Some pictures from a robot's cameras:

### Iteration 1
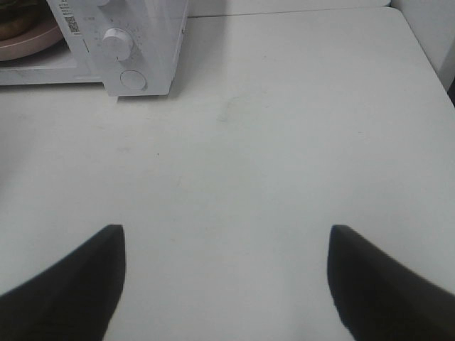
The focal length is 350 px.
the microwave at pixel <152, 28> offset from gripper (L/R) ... left: 8.6 centimeters

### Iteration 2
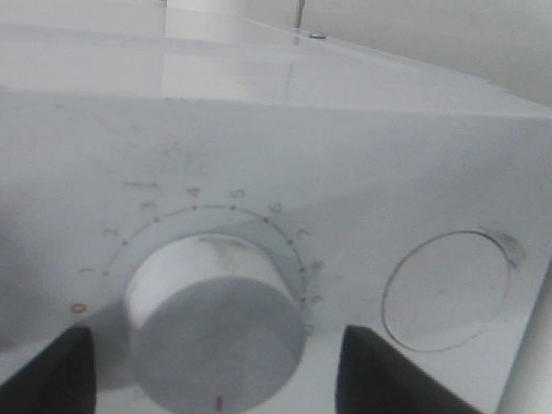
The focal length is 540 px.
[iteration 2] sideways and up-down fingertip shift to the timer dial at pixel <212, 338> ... left: 0.0 centimeters; up: 1.2 centimeters
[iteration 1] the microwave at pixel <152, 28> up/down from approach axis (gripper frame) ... up: 6.3 centimeters
